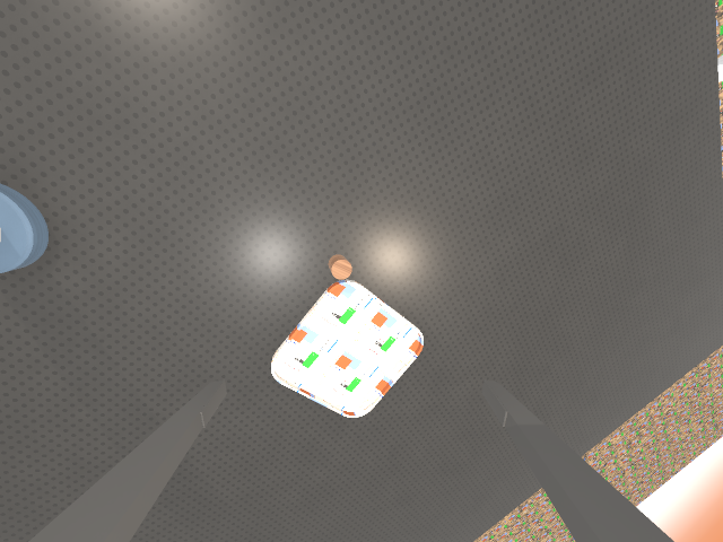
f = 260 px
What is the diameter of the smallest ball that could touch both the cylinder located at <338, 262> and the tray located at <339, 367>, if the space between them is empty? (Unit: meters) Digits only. 0.011
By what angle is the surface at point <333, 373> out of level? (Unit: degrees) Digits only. 0
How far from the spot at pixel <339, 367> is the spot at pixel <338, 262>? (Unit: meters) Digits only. 0.172
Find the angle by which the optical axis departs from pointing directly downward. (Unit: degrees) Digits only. 21
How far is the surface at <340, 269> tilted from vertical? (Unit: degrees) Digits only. 90
